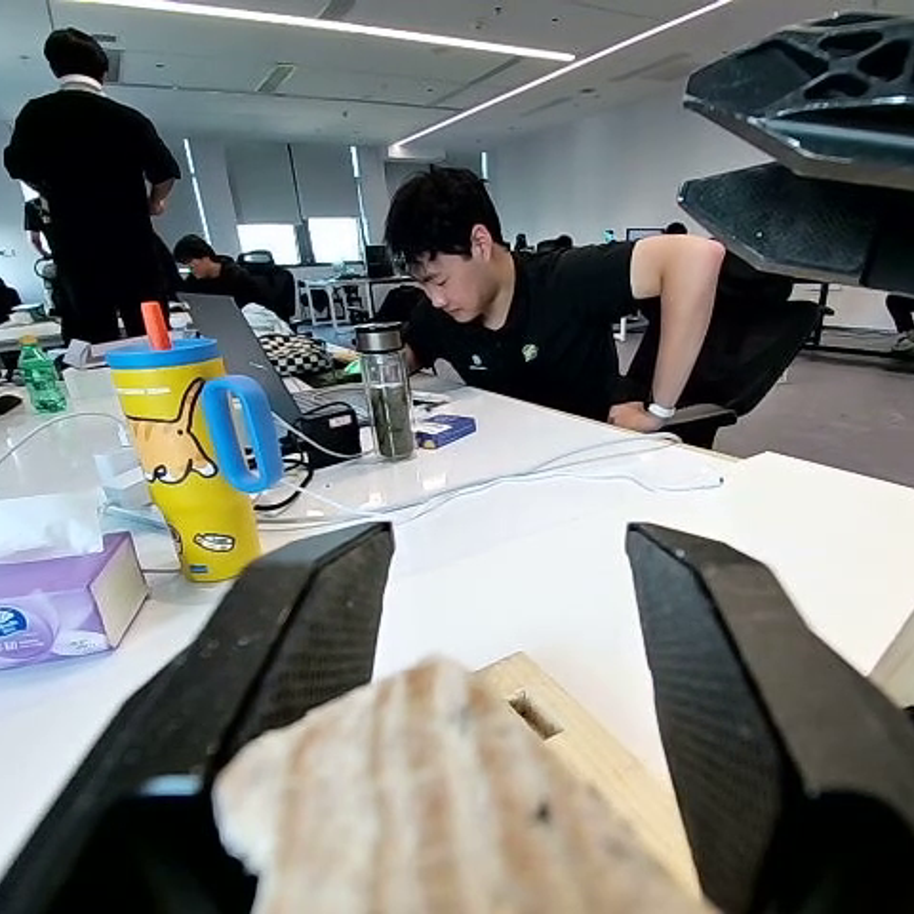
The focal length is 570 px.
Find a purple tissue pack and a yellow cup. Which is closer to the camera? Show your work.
Purple tissue pack: at (23, 614), depth ≈ 40.1 cm
Yellow cup: at (176, 391), depth ≈ 45.1 cm
Compare the depths: 40.1 < 45.1
Closer: purple tissue pack
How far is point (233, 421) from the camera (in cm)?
47.6
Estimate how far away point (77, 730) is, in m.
0.357
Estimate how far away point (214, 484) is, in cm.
48.7
